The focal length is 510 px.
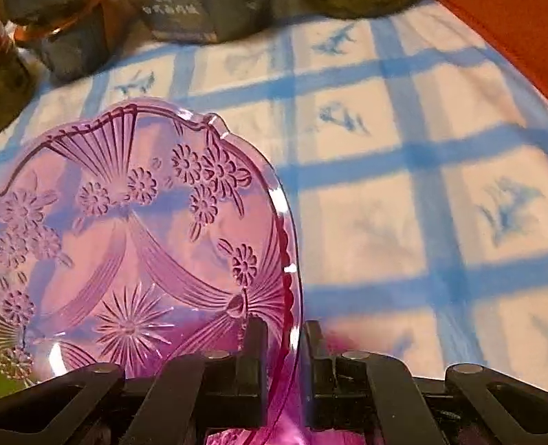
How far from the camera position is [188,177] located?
0.19m

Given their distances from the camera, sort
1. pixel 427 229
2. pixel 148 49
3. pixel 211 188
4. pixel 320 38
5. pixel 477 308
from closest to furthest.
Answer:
pixel 211 188, pixel 477 308, pixel 427 229, pixel 320 38, pixel 148 49

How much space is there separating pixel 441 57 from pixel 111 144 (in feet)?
1.18

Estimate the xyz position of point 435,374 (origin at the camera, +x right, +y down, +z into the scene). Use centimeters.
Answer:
(9.8, 9.3, 29.5)

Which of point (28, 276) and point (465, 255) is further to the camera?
point (465, 255)

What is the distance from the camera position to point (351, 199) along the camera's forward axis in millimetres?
388

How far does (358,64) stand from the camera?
475mm

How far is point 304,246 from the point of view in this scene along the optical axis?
0.38m

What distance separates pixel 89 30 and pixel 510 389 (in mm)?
608

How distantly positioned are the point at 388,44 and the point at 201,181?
364 mm

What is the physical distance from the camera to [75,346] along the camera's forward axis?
0.674 feet

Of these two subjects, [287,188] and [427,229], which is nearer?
[427,229]

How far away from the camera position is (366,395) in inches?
3.46

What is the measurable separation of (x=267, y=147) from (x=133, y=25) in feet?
1.12

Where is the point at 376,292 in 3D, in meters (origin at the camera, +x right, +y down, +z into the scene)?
(0.068, 0.047, 0.337)

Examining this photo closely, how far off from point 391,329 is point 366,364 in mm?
238

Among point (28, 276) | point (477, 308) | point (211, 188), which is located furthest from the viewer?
point (477, 308)

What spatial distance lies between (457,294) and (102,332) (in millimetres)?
223

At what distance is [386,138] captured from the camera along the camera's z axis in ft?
1.35

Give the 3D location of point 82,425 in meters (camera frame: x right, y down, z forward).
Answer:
(-0.030, 0.032, 0.072)

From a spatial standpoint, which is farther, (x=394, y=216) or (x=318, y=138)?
(x=318, y=138)

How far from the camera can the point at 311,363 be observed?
0.10 meters

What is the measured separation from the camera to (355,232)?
370 millimetres
